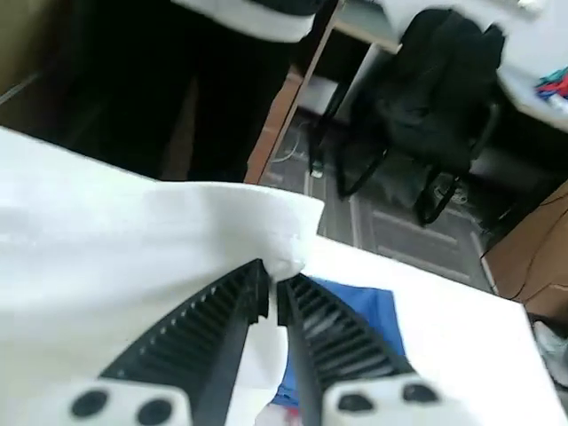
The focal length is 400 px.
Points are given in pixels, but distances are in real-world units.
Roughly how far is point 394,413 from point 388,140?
5.750 ft

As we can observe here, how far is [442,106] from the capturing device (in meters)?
1.972

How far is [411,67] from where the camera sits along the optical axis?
1.933 meters

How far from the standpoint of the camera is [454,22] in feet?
6.053

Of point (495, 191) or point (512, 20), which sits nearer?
point (512, 20)

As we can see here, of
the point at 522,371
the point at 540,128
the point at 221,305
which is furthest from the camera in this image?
the point at 540,128

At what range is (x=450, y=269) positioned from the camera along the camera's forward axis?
6.126 feet

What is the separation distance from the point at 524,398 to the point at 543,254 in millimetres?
1523

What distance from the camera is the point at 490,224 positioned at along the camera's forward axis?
2.301 metres

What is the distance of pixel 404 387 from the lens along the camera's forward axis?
3.01 inches

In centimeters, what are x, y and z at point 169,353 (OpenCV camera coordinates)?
(-2.7, 3.1, 8.9)

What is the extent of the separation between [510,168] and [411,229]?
0.849 m

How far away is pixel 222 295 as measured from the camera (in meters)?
0.114

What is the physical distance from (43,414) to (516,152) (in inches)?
101.79

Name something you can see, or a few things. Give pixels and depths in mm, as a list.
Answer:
- folded blue shirt [381, 314]: 400 mm
- black office chair [444, 98]: 1958 mm

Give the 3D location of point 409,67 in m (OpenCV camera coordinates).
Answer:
(0.560, -0.702, 1.936)

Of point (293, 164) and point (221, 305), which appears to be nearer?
point (221, 305)

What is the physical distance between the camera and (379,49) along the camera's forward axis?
6.559 feet
